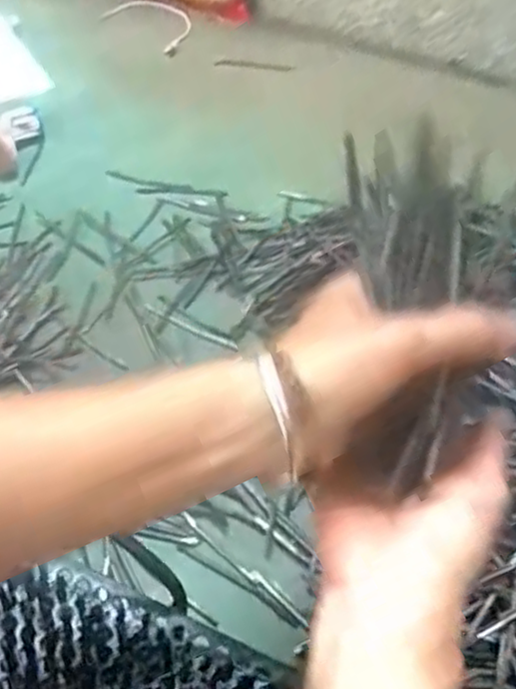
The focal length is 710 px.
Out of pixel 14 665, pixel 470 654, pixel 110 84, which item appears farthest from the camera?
pixel 110 84

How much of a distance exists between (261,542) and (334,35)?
0.834 metres

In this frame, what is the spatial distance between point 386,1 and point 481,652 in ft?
2.904

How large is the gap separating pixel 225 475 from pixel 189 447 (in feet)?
0.068

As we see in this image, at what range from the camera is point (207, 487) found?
281 mm

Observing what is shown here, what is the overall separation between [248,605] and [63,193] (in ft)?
1.540

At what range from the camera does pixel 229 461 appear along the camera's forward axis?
0.279m

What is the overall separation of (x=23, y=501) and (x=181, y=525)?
0.269 meters

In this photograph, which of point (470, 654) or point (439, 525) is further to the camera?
point (470, 654)

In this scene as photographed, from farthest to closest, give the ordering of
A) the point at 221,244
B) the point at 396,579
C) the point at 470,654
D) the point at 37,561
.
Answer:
the point at 221,244 → the point at 470,654 → the point at 396,579 → the point at 37,561

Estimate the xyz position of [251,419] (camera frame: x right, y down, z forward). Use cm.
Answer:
(-0.3, 3.0, 27.9)

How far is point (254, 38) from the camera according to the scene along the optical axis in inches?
39.59

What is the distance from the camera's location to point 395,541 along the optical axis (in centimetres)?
29.6

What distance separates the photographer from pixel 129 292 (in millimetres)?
653

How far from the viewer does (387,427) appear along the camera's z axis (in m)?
0.341

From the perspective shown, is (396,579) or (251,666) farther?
(251,666)

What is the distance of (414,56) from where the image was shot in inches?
41.35

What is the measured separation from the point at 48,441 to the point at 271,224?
0.536 metres

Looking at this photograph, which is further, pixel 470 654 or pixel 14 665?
pixel 470 654

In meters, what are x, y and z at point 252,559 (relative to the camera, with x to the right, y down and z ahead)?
(-0.005, 0.151, 0.490)

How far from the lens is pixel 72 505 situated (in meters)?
0.250

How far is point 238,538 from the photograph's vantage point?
0.498 meters

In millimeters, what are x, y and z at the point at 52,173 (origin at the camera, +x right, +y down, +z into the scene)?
(-223, -184, 753)
